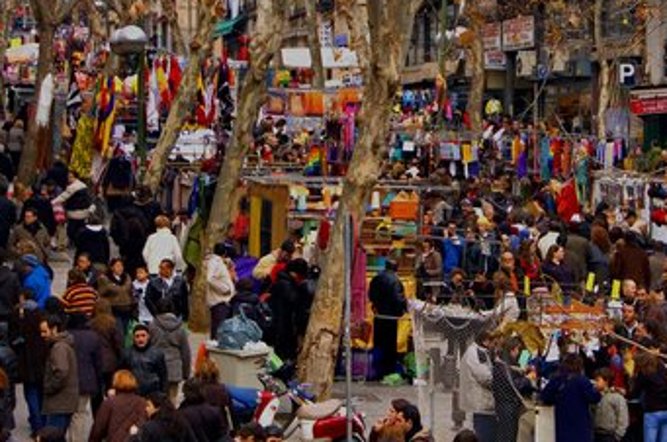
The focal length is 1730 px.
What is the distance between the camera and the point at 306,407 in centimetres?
1522

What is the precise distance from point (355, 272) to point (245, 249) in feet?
23.9

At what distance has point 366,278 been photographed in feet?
61.4

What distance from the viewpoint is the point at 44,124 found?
32803 millimetres

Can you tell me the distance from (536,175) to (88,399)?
17.7 meters

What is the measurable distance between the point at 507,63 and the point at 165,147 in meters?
24.7

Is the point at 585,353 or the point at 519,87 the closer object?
the point at 585,353

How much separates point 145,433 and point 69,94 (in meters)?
26.5

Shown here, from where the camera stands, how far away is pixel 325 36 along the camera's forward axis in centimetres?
6471

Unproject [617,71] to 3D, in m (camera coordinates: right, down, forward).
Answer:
(5.71, -3.02, 34.54)

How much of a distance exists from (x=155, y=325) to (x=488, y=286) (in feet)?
14.4

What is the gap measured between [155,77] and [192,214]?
4069 millimetres

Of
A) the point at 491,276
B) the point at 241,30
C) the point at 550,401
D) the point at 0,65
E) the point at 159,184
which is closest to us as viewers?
the point at 550,401

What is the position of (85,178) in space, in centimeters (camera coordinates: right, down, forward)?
(-413, -70, 2916)

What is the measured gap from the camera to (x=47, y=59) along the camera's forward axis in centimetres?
3225

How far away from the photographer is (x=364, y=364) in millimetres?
19169

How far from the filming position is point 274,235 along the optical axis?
2292cm

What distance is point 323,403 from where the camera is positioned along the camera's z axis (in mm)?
15534

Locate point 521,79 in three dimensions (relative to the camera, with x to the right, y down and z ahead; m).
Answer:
(5.51, -4.16, 50.48)

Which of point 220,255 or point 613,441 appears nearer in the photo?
point 613,441

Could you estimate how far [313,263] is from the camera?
2122cm

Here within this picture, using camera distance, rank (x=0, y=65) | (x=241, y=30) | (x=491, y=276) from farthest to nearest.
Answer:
(x=241, y=30), (x=0, y=65), (x=491, y=276)
